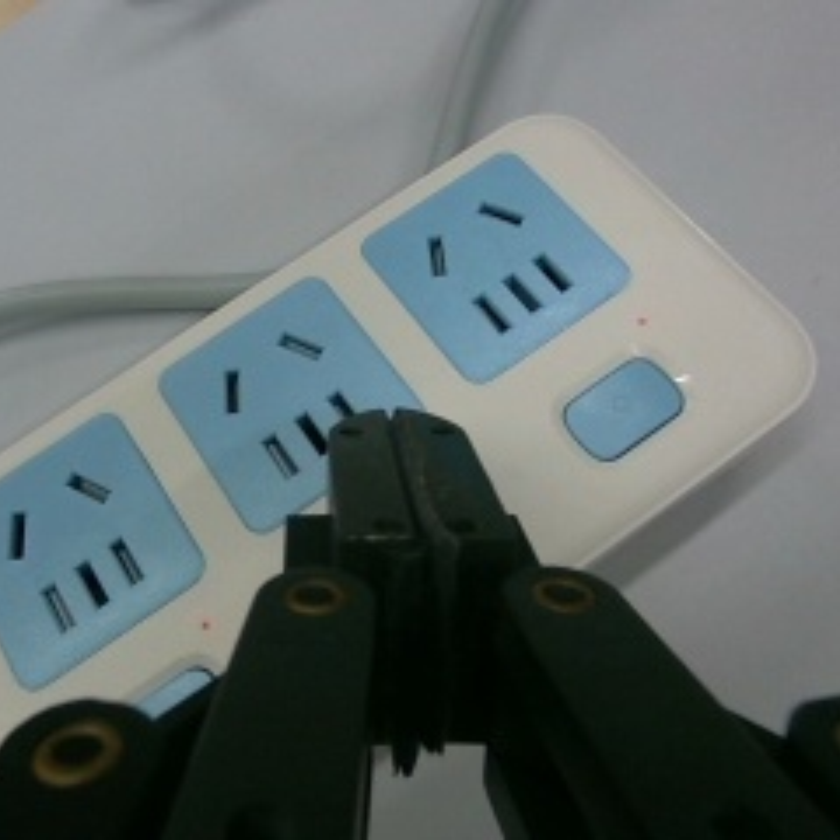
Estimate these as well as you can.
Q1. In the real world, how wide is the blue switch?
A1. Around 1.1 centimeters.

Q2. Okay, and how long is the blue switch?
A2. Around 1.8 centimeters.

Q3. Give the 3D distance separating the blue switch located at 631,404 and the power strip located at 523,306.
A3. Around 2.4 centimeters.

